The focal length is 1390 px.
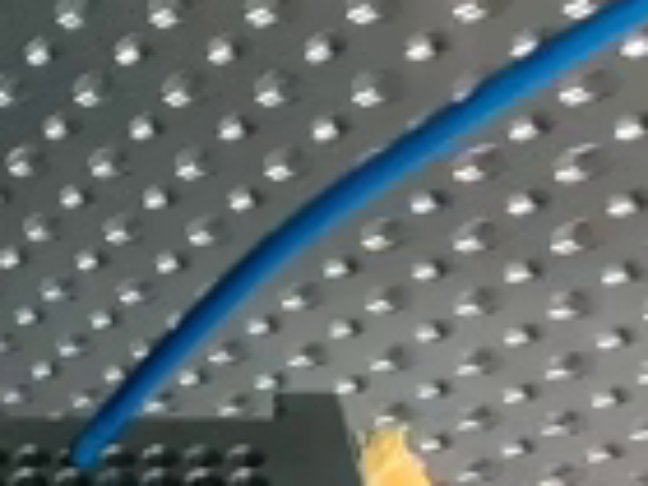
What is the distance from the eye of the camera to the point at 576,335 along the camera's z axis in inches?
13.23

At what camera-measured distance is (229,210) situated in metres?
0.321

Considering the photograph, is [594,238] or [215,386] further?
[215,386]

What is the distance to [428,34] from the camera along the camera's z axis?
0.945 ft

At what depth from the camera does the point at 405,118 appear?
30.0cm

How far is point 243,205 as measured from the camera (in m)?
0.321

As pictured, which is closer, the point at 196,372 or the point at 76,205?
the point at 76,205

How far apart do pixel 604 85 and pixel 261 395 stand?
120 millimetres

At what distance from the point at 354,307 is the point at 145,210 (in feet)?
0.181

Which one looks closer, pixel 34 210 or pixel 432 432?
pixel 34 210

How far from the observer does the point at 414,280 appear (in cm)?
32.9

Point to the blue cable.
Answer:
(520, 76)

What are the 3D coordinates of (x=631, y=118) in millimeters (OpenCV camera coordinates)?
(61, -25, 299)

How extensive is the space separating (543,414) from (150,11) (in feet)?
0.469

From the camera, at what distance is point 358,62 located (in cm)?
29.1

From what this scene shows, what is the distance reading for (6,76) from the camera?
0.303 metres

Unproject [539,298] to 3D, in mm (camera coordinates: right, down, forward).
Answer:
(48, 13, 330)

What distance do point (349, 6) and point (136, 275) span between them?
0.091m
